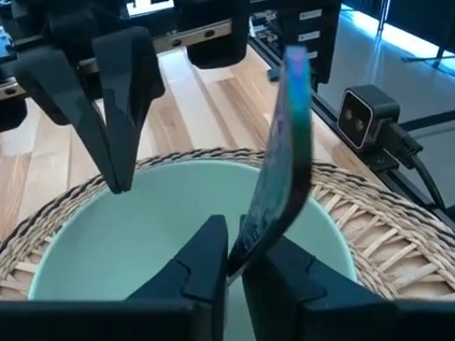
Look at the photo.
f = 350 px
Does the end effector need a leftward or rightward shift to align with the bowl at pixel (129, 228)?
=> left
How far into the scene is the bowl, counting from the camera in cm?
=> approx. 23 cm
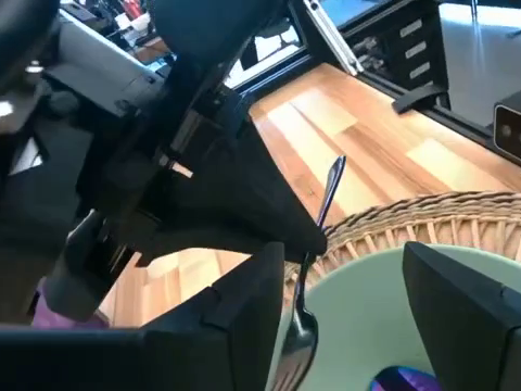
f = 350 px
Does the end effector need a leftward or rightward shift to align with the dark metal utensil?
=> left
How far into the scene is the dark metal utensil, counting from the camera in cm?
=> approx. 14 cm
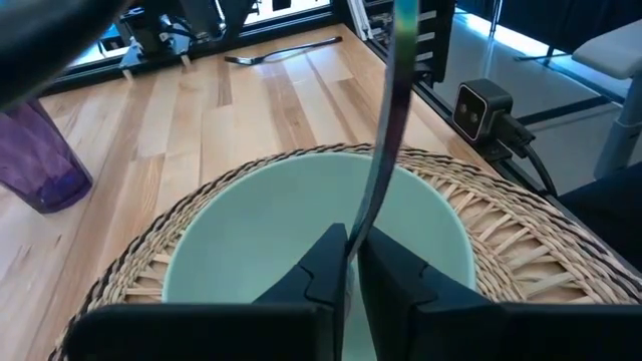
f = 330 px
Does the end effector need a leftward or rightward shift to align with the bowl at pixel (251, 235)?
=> left
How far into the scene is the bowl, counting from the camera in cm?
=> approx. 23 cm
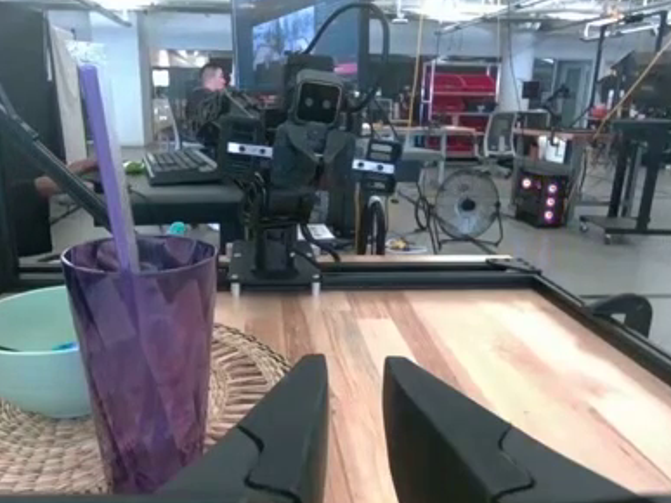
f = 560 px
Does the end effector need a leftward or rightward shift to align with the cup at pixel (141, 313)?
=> left
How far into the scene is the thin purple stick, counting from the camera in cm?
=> approx. 26 cm
